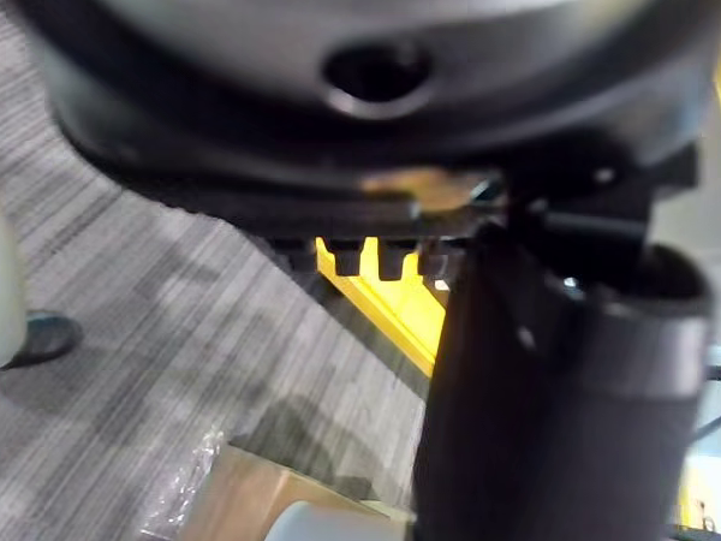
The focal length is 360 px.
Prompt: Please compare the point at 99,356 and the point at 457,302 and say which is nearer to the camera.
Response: The point at 457,302 is the nearer one.

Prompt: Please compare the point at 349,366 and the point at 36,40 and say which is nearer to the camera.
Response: The point at 36,40 is the nearer one.

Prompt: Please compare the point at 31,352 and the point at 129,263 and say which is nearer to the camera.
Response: The point at 31,352 is the nearer one.

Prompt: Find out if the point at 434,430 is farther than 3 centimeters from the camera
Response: yes

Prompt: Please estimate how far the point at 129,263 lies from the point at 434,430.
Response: They're about 64.6 centimeters apart.

